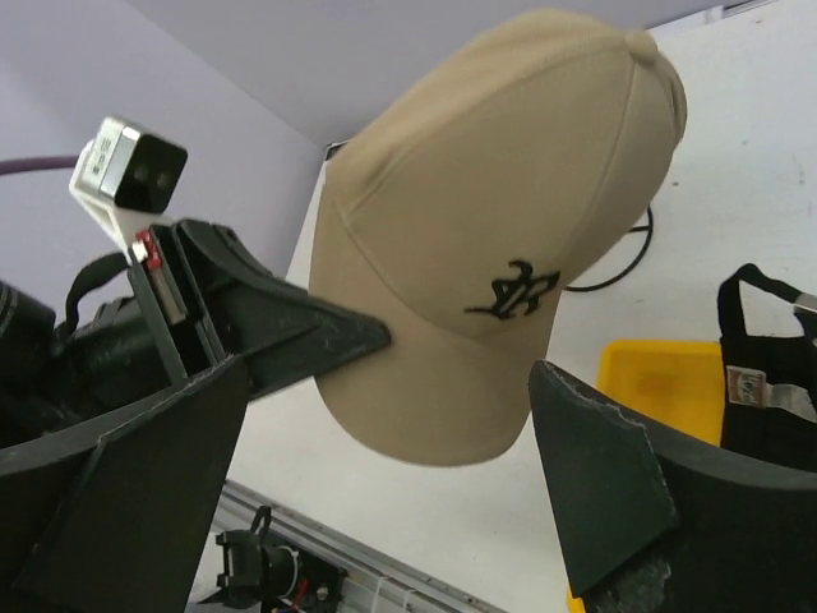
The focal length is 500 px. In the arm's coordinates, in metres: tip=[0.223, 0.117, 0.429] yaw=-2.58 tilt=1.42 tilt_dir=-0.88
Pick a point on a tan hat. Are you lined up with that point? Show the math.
Tan hat: pixel (501, 178)
Spot straight below the gripper: (708, 508)
Gap right in the picture: about 0.022 m (as if seen from straight overhead; perspective puts the point's pixel left of the landing spot)
Gap up in the picture: about 0.093 m
Picture right, in the arm's axes = (cos(yaw), sin(yaw)) = (cos(-2.58), sin(-2.58)) = (-0.846, -0.533)
Picture up, in the arm's axes = (-sin(yaw), cos(yaw)) = (0.533, -0.846)
Move = gap right * picture right + gap up * picture up = 0.022 * (-0.846, -0.533) + 0.093 * (0.533, -0.846) = (0.031, -0.090) m
New position = tip + move = (0.223, 0.117) + (0.031, -0.090) = (0.254, 0.027) m
Distance to move = sqrt(0.031^2 + (-0.090)^2) = 0.095 m
Lined up (within 0.02 m)? 0.095 >= 0.02, so no
